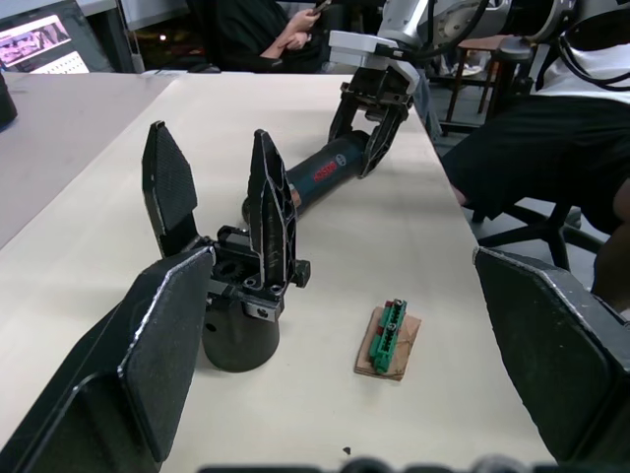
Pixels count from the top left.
(1) From the viewpoint of this shot, is the point at (194,270) under 51 mm away? Return a boolean.
Solution: false
(2) Quick one: depth of the point at (555,74)? Answer in millimeters.
Solution: Along the camera's viewing axis, the point at (555,74) is 933 mm out.
(3) Is the point at (271,233) in excess of 80 mm from the lens? Return a boolean.
Solution: true
(4) In three-dimensional space, how far apart are the point at (377,51) and the point at (271,233)? Answer in millimeters.
Solution: The 3D distance between the point at (377,51) and the point at (271,233) comes to 234 mm.
(5) checking depth order, the point at (449,229) or the point at (500,157) nearer the camera?
Solution: The nearer to the camera, of the point at (449,229) and the point at (500,157), is the point at (449,229).
(6) Estimate depth: the point at (91,218). Answer in millimeters.
Solution: The point at (91,218) is at a depth of 351 mm.
(7) From the point at (555,74), how far is the point at (91,218)? Answer in millimeters.
Solution: The point at (91,218) lies at a distance from the point at (555,74) of about 1047 mm.
(8) What depth does the camera see the point at (377,51) at? Answer in millimeters.
Solution: The camera is separated from the point at (377,51) by 333 mm.
